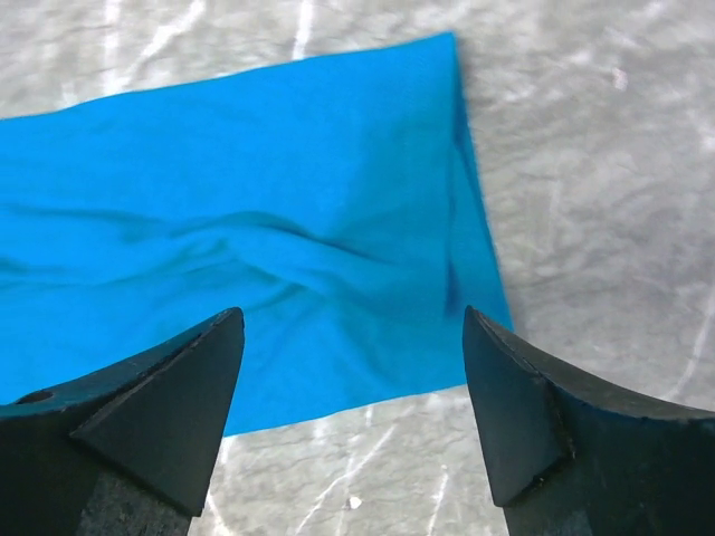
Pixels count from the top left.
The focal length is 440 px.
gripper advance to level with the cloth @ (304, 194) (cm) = 9.5
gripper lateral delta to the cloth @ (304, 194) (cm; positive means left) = 2.8
